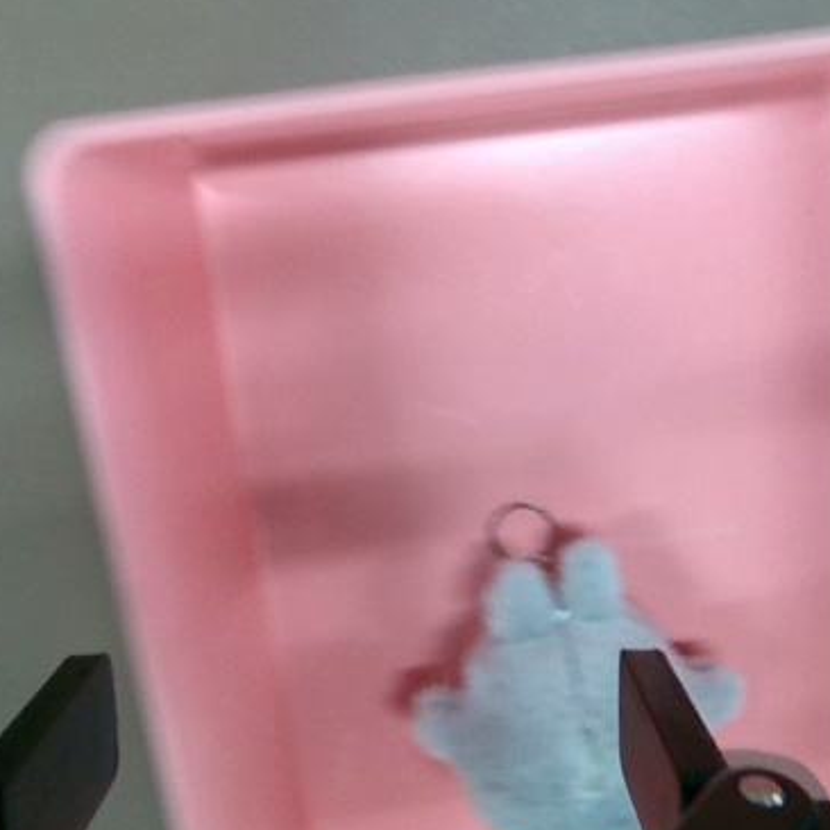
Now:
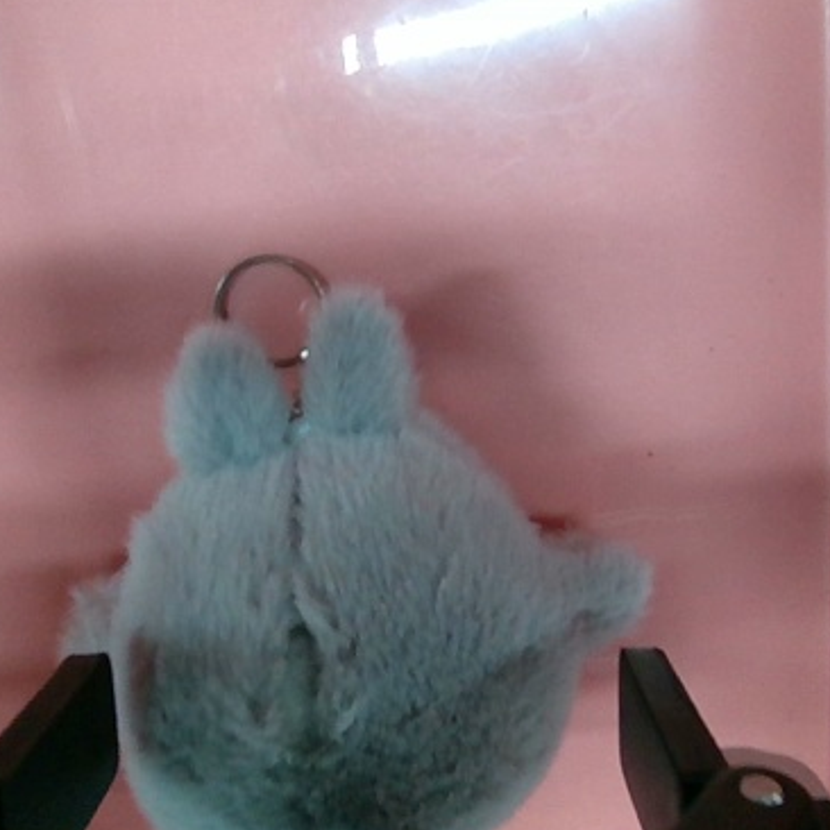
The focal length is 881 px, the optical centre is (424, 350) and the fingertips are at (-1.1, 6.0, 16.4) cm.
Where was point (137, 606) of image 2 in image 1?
[485, 715]
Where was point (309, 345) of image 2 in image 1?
[566, 568]
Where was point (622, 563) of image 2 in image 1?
[727, 680]
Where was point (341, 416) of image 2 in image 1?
[587, 611]
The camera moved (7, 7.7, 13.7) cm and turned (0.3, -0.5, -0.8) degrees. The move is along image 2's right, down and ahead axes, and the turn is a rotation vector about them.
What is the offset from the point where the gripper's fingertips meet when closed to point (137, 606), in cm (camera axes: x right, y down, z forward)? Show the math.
Same point in image 1: (485, 715)
Lens distortion: small
Without the rotation = (485, 715) rotated by (-0.3, 0.5, 0.8) degrees = (488, 722)
Disparity in x = 488 - 137 = 351 px
Pixels from centre = 488 - 424 = 64 px
Depth = (focal length * move right - pixels from centre * move ahead) / disparity = (881 * 7 - 64 * 13.7) / 351 = (6167 - 876.8) / 351 = 5290.2 / 351 = 15.1 cm
Right of the camera = (x - centre x) * depth / focal length = (137 - 424) * 15.1 / 881 = -4.9 cm
Down from the camera = (y - centre y) * depth / focal length = (606 - 350) * 15.1 / 881 = 4.4 cm
From the fingertips = (right, down, depth) - fingertips = (-4.9, 4.4, 15.1) - (-1.1, 6.0, 16.4) = (-3.8, -1.6, -1.3) cm
Would closing now pinch that exact spot? maybe
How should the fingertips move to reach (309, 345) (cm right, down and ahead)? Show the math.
Same point in image 1: (566, 568)
Lens distortion: small
Without the rotation = (566, 568) rotated by (-0.3, 0.5, 0.8) degrees = (571, 575)
Disparity in x = 571 - 309 = 262 px
Pixels from centre = 571 - 424 = 147 px
Depth = (focal length * move right - pixels from centre * move ahead) / disparity = (881 * 7 - 147 * 13.7) / 262 = (6167 - 2013.9) / 262 = 4153.1 / 262 = 15.9 cm
Right of the camera = (x - centre x) * depth / focal length = (309 - 424) * 15.9 / 881 = -2.1 cm
Down from the camera = (y - centre y) * depth / focal length = (345 - 350) * 15.9 / 881 = -0.1 cm
From the fingertips = (right, down, depth) - fingertips = (-2.1, -0.1, 15.9) - (-1.1, 6.0, 16.4) = (-1.0, -6.1, -0.5) cm
Would closing now pinch that exact spot? no
